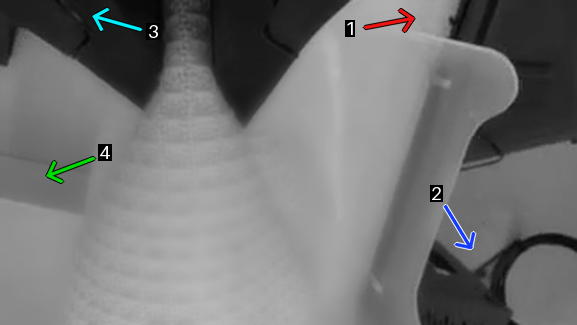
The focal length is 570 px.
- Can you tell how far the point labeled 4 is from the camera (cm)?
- About 32.4 centimeters.
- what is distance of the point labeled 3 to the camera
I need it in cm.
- About 6.5 centimeters.
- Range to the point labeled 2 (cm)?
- About 144.6 centimeters.
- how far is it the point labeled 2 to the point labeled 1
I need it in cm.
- About 119.0 centimeters.
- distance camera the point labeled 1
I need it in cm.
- About 36.1 centimeters.
